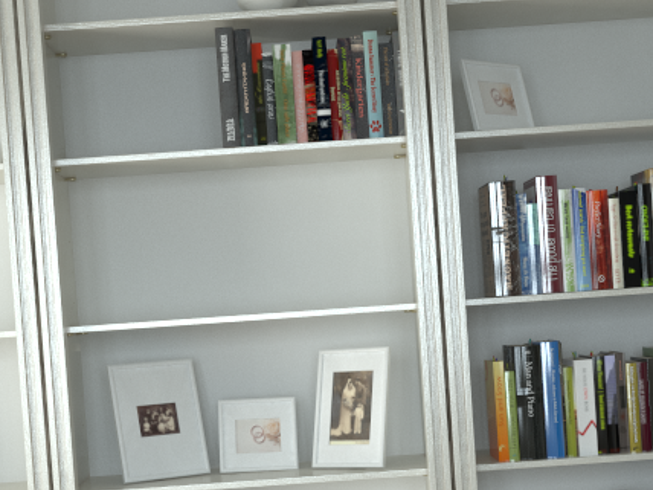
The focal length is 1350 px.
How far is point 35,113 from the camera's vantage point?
328 centimetres

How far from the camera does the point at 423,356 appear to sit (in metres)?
3.26

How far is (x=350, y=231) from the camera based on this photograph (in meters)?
3.66

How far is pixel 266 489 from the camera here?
11.9 feet

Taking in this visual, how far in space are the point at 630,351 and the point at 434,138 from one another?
87 centimetres

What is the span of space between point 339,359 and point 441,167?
22.7 inches

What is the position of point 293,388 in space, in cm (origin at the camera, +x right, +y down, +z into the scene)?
(-9, 39, 363)

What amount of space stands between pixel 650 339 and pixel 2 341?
5.73ft

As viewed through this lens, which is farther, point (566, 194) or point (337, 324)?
point (337, 324)

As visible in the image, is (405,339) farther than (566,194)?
Yes

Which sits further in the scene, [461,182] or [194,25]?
[461,182]

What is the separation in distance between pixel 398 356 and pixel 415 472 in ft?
1.41

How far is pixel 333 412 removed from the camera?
11.3 ft

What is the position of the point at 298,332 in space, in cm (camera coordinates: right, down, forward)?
(-8, 23, 364)

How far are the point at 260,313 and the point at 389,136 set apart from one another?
1.77 ft

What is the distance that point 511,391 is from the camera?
11.0 ft

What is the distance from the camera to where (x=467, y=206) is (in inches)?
144

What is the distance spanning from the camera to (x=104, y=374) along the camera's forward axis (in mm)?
3620

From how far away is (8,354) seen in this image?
3617 mm

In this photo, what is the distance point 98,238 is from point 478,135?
41.6 inches

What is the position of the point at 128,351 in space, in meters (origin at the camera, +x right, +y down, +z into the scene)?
(-0.53, 0.29, 3.63)
